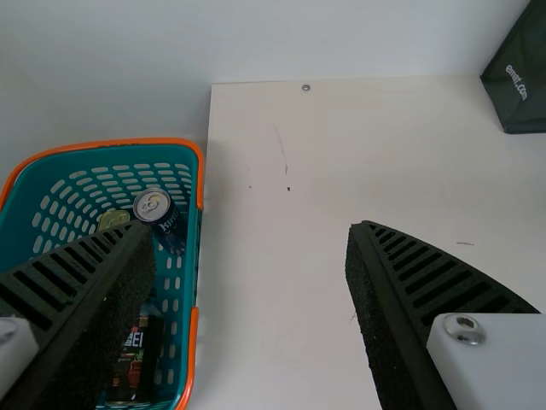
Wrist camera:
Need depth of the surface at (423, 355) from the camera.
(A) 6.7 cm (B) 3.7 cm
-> (A)
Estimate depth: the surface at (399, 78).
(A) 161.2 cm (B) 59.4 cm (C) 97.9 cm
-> (B)
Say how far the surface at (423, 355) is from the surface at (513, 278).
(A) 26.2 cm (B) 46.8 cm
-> (B)
